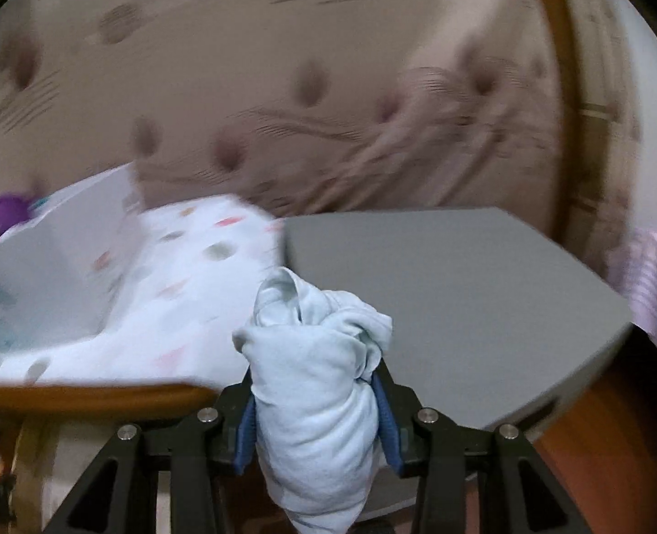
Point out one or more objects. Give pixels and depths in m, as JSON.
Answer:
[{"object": "tufted beige headboard", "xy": [277, 86], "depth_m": 0.370}, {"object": "dotted white cloth", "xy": [163, 291], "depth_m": 0.227}, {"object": "grey box lid", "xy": [450, 300], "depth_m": 0.263}]

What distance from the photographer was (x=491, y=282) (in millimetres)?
290

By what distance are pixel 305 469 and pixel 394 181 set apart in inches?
19.45

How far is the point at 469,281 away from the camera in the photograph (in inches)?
11.52

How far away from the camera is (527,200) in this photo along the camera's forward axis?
0.539 meters

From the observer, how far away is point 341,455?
0.076m

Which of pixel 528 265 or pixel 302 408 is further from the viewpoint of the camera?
pixel 528 265

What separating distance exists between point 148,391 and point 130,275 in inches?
6.60

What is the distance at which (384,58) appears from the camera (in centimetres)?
36.3

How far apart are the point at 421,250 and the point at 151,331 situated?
31.9cm

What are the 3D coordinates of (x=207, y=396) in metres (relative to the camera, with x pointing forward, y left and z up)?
(0.156, 0.078, -0.083)

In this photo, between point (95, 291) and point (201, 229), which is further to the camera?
point (201, 229)

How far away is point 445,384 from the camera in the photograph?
17.9 cm

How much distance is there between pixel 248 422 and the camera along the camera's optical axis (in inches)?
3.02

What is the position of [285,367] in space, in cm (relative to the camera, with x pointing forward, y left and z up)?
(8.4, 1.4, -3.2)

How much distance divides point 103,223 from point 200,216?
0.181 m

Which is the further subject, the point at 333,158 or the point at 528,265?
the point at 333,158

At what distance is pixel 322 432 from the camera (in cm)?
7.7
